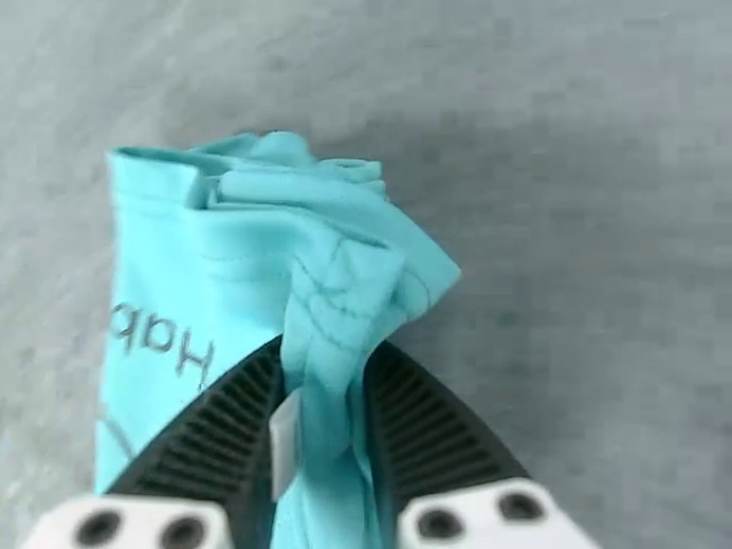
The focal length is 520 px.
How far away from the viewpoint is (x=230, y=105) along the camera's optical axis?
203mm

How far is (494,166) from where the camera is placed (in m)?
0.18

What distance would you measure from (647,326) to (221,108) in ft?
0.56

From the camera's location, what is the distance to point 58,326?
0.23 meters

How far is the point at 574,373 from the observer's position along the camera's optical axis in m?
0.18

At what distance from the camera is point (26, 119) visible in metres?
0.23

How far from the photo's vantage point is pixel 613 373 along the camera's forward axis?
0.567ft

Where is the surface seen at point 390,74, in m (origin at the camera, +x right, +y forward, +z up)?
(0.011, 0.185, 0.068)

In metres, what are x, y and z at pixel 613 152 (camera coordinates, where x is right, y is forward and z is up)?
(0.082, 0.168, 0.037)

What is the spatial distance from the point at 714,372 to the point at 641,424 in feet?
0.09

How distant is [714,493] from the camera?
167mm

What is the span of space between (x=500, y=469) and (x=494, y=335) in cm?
10.0

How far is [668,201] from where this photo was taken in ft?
0.54

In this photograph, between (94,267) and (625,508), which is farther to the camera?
(94,267)

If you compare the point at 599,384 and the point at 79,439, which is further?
the point at 79,439

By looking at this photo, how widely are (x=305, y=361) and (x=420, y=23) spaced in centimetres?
12.8

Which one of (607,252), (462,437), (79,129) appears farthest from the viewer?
(79,129)

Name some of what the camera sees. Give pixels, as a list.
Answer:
- teal shirt (287,263)
